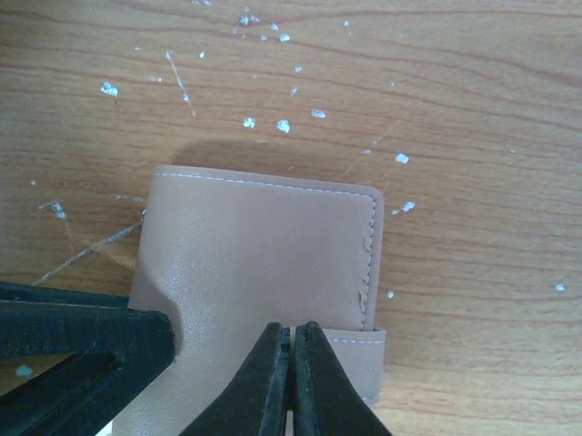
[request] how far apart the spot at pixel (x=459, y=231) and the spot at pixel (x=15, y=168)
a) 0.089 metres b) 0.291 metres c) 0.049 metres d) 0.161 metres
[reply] d)
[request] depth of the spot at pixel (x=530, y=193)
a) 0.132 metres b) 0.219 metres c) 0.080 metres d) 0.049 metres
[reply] a)
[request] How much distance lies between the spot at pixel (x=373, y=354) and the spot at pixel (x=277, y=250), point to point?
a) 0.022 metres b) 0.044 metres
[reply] b)
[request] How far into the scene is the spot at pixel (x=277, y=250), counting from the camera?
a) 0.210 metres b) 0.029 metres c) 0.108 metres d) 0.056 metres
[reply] c)
